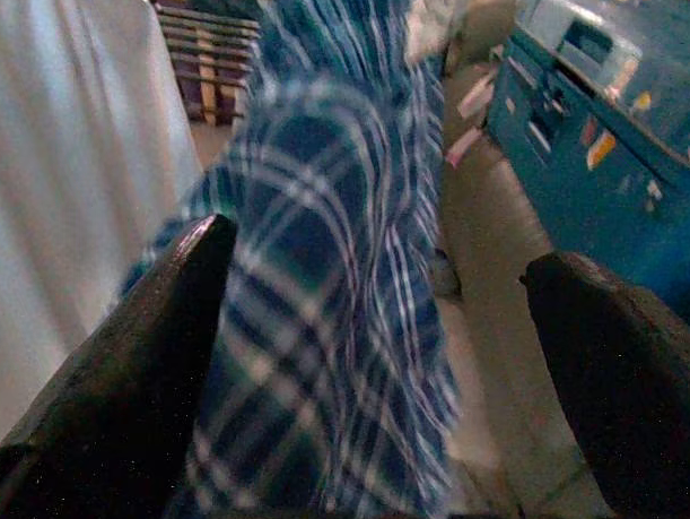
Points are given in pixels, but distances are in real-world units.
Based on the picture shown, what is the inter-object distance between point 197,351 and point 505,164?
0.738m

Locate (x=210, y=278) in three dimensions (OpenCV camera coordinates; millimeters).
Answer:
(-23, 3, 79)

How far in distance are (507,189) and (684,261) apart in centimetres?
34.3

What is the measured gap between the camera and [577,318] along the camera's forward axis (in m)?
0.085

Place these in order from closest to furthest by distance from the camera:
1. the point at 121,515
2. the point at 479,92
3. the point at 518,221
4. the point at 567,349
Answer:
1. the point at 121,515
2. the point at 567,349
3. the point at 518,221
4. the point at 479,92

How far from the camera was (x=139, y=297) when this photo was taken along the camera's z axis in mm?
70

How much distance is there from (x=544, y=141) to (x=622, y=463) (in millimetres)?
618

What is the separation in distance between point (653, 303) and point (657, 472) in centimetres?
2.5

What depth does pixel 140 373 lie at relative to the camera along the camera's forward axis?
62 millimetres

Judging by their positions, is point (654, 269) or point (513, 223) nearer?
point (654, 269)

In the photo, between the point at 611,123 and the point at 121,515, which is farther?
the point at 611,123

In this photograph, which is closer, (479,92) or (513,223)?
(513,223)

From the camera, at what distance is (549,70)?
2.045ft

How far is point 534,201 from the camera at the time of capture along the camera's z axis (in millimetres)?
634

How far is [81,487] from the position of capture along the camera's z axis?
0.056 meters

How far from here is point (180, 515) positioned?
7.2cm

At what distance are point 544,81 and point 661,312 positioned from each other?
2.145ft

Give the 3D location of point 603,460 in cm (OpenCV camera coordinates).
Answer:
(4.3, 3.3, 7.6)

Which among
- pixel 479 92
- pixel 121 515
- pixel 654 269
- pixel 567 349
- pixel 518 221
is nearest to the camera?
pixel 121 515

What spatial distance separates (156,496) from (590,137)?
1.872 feet

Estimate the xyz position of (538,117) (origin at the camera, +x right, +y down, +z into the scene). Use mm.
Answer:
(271, -200, 641)

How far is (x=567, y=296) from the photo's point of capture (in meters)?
0.089

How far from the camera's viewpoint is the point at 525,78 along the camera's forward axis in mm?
687
